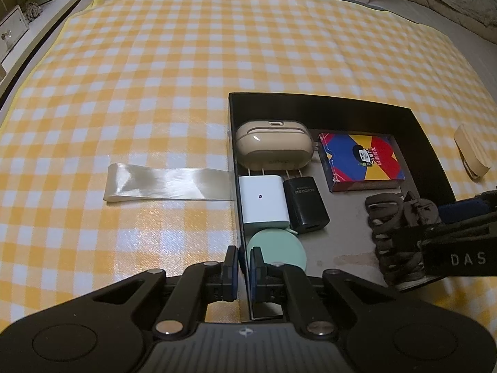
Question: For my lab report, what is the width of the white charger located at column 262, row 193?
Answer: The white charger located at column 262, row 193 has a width of 3.6 cm.

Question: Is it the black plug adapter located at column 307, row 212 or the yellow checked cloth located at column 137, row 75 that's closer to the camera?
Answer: Out of the black plug adapter located at column 307, row 212 and the yellow checked cloth located at column 137, row 75, closest to the camera is the black plug adapter.

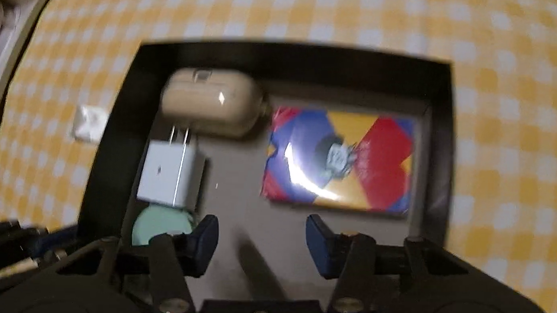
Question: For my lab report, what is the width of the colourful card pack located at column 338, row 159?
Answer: The colourful card pack located at column 338, row 159 has a width of 5.9 cm.

